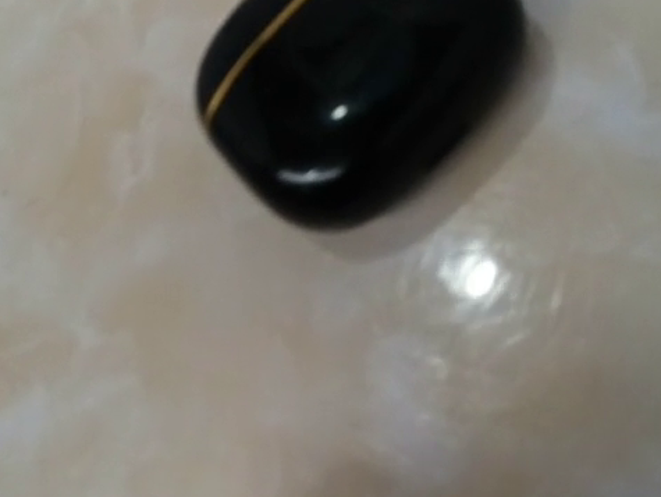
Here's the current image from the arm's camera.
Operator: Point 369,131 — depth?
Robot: 10.3 cm.
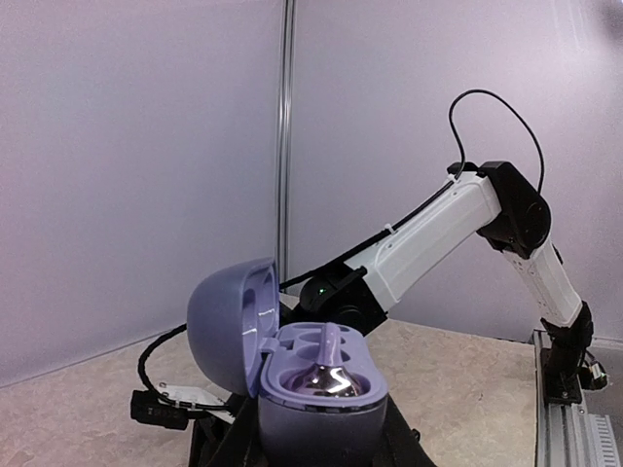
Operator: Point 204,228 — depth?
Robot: 79.3 cm.
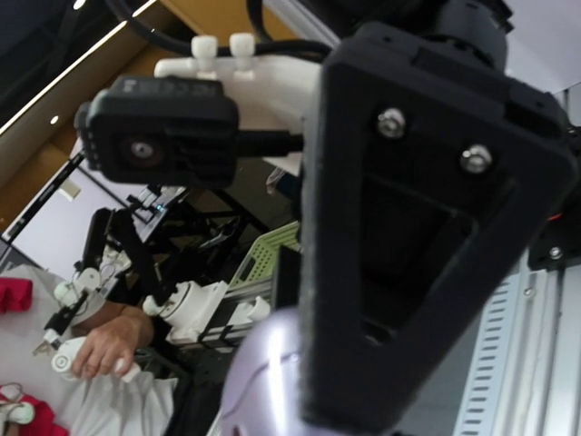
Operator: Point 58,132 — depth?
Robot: 417.6 cm.
